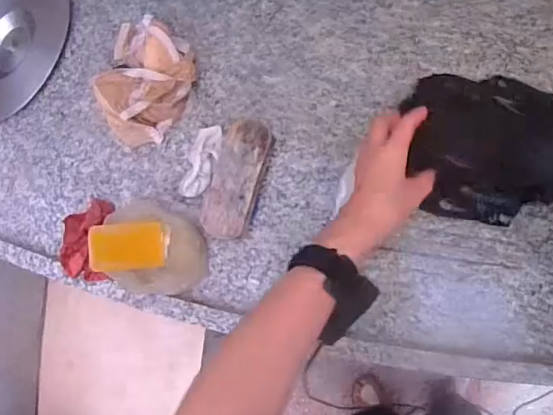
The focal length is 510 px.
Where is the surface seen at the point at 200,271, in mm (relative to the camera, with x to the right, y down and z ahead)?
(-92, 73, 594)

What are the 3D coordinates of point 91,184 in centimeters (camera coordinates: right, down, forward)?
(-26.0, -2.8, 67.8)

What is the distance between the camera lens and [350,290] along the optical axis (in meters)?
0.424

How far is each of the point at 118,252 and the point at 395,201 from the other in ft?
0.938

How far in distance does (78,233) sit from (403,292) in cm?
40.8

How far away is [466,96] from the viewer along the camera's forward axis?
1.654ft

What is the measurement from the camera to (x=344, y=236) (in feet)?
1.391

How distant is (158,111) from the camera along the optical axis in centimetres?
63.2

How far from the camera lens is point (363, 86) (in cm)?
61.8

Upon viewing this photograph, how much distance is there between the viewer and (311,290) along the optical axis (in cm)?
39.1

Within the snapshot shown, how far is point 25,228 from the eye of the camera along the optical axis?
687mm

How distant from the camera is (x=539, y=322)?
53.1 cm

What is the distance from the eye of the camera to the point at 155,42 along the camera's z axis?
1.971 ft

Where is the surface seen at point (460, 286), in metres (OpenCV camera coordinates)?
(0.208, 0.093, 0.556)
